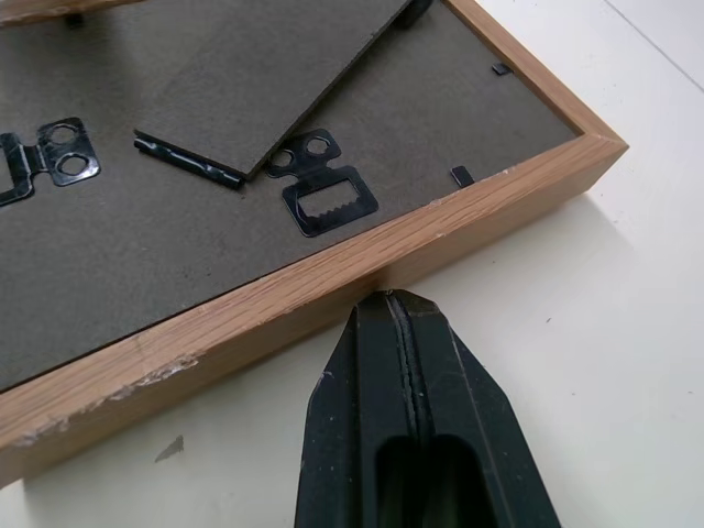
the spot at pixel (266, 77) depth (from camera):
11.5 cm
the spot at pixel (383, 248) distance from the spot at pixel (631, 293):
8.1 cm
measured depth of the spot at pixel (631, 293):
12.4 cm
the spot at pixel (383, 248) depth (from camera):
9.5 cm
closer: the spot at pixel (615, 255) or the spot at pixel (158, 336):
the spot at pixel (158, 336)
